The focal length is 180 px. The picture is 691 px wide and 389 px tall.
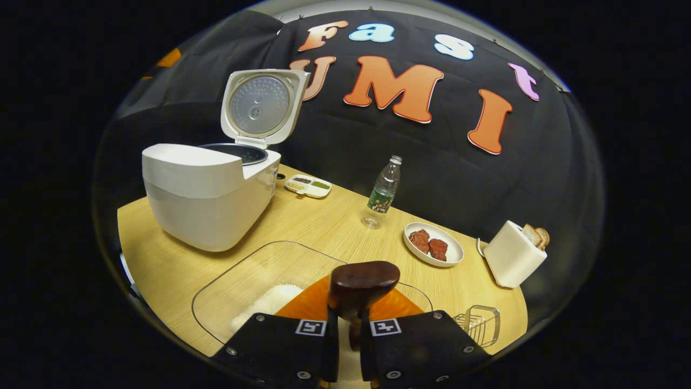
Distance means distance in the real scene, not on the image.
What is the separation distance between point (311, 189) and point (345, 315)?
0.538 m

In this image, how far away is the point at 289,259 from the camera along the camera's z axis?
271mm

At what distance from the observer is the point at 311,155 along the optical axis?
762mm

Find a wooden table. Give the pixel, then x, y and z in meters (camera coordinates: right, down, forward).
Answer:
(324, 227), at (-0.052, 0.078, 0.408)

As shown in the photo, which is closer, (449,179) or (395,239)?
(395,239)

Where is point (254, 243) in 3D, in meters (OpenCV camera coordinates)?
(-0.171, 0.095, 0.284)

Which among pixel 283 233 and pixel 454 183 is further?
pixel 454 183

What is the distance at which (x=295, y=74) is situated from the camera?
0.274m

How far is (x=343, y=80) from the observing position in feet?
1.863

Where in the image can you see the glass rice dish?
[243,275]

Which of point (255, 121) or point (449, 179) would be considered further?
point (449, 179)

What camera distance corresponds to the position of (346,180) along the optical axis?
731 millimetres

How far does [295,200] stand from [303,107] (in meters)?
0.519

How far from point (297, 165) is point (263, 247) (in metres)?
0.612

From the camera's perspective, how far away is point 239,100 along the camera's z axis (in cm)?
30.8

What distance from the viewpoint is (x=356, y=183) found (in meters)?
0.718

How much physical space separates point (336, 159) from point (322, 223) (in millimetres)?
392

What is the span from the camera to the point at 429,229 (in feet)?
1.571

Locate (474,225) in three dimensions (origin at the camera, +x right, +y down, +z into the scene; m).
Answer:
(0.520, 0.124, 0.555)
